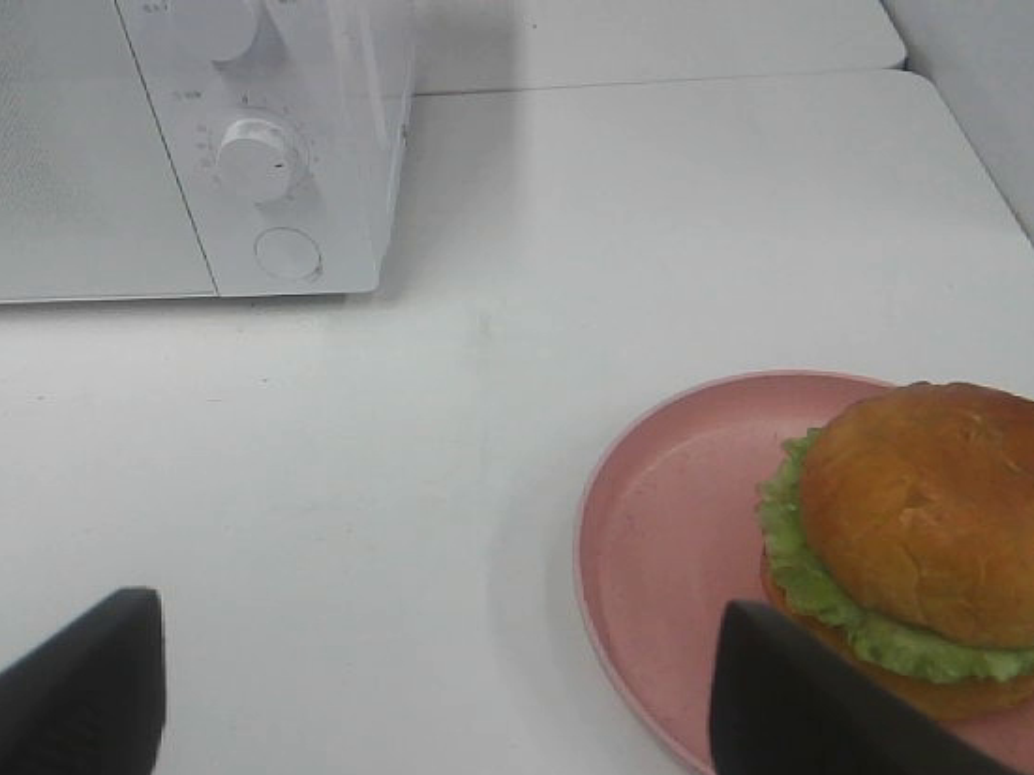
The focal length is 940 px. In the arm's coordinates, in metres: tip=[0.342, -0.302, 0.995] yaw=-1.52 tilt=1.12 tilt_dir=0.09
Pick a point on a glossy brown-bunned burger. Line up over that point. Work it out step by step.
Glossy brown-bunned burger: at (926, 528)
Going straight down, the gripper lands: below the image
Gap right in the image: about 0.141 m
Gap up in the image: about 0.114 m
Image right, in the arm's axes = (cos(yaw), sin(yaw)) = (cos(-1.52), sin(-1.52)) = (0.051, -0.999)
Image up, in the arm's axes = (-sin(yaw), cos(yaw)) = (0.999, 0.051)
Move = gap right * image right + gap up * image up = 0.141 * (0.051, -0.999) + 0.114 * (0.999, 0.051) = (0.121, -0.135) m
New position = tip + move = (0.342, -0.302) + (0.121, -0.135) = (0.463, -0.437) m
Distance to move = sqrt(0.121^2 + (-0.135)^2) = 0.181 m
Lined up before the move (within 0.02 m)? 0.181 >= 0.02, so no
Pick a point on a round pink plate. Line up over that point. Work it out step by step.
Round pink plate: at (672, 509)
Going straight down, the gripper lands: below the image
Gap right in the image: about 0.088 m
Gap up in the image: about 0.197 m
Image right, in the arm's axes = (cos(yaw), sin(yaw)) = (cos(-1.52), sin(-1.52)) = (0.051, -0.999)
Image up, in the arm's axes = (-sin(yaw), cos(yaw)) = (0.999, 0.051)
Move = gap right * image right + gap up * image up = 0.088 * (0.051, -0.999) + 0.197 * (0.999, 0.051) = (0.201, -0.078) m
New position = tip + move = (0.342, -0.302) + (0.201, -0.078) = (0.543, -0.380) m
Distance to move = sqrt(0.201^2 + (-0.078)^2) = 0.216 m
Lined up before the move (within 0.02 m)? 0.216 >= 0.02, so no
